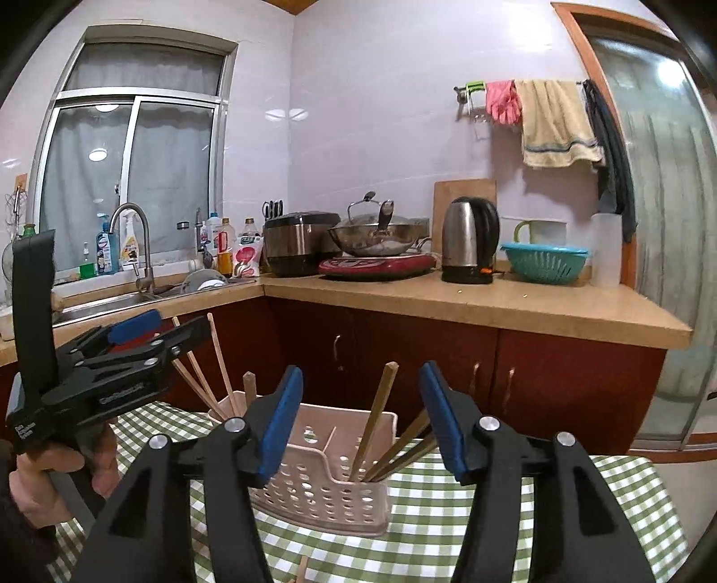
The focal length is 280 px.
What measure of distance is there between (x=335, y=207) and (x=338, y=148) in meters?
0.330

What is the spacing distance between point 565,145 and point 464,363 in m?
0.810

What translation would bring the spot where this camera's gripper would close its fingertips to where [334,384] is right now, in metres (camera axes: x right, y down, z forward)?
(-0.075, 0.202, 0.642)

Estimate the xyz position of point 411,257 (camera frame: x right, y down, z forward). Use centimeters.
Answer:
(15.7, -13.8, 83.8)

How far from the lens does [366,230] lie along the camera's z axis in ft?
2.641

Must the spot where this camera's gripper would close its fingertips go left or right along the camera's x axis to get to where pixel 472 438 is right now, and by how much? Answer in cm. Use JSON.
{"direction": "right", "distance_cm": 3.6}

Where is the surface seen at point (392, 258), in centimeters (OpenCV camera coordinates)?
(9.4, -12.9, 79.6)

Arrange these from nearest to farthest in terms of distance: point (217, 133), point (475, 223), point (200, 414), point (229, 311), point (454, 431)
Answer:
point (454, 431)
point (200, 414)
point (475, 223)
point (229, 311)
point (217, 133)

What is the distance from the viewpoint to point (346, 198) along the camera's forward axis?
132.3cm

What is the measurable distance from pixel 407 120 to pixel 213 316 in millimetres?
1118

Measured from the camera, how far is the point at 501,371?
0.472 meters

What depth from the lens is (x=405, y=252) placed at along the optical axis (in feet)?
2.897

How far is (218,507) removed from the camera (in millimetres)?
47

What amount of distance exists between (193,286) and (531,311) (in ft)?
3.328

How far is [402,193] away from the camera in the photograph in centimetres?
113.3

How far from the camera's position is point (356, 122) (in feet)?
3.913

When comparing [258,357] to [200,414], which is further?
[258,357]

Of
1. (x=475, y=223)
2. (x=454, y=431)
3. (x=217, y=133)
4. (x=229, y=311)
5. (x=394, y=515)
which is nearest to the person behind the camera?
(x=454, y=431)

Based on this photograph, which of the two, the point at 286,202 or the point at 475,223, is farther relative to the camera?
the point at 286,202

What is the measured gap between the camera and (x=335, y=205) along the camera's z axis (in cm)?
137.5

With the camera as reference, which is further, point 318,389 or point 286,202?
point 286,202

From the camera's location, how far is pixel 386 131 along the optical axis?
43.63 inches

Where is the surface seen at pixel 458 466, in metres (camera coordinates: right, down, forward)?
(0.030, 0.050, 0.070)

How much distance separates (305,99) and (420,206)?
1.091 m

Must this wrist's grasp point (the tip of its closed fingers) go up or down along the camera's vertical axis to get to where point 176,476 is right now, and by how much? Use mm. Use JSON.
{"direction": "down", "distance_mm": 18}

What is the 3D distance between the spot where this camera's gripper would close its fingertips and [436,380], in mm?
37

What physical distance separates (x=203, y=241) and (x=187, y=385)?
74.4cm
